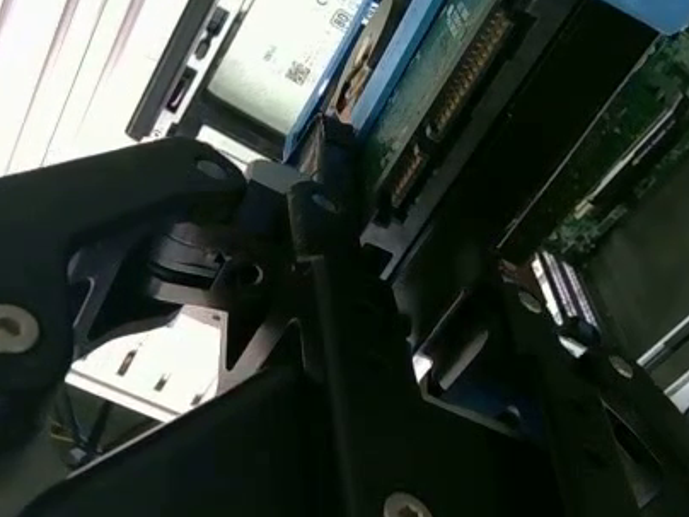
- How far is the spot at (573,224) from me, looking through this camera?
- 0.544 m, roughly.
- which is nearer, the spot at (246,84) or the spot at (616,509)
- The spot at (616,509) is nearer the lens.
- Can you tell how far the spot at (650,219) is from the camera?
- The depth is 0.506 m.
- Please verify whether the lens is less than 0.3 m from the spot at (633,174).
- No
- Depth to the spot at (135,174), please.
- Close to 0.100 m.
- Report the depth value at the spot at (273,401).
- Approximately 0.079 m.
